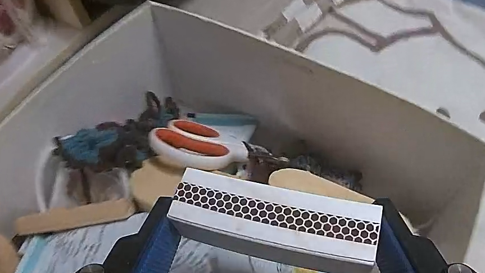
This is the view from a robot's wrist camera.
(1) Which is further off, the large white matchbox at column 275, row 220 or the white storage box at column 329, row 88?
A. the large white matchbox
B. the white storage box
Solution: B. the white storage box
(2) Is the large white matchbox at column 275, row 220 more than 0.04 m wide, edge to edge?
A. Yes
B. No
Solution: B. No
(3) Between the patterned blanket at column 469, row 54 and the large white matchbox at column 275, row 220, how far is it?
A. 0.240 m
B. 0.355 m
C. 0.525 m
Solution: B. 0.355 m
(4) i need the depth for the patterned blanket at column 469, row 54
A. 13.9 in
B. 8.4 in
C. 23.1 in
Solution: A. 13.9 in
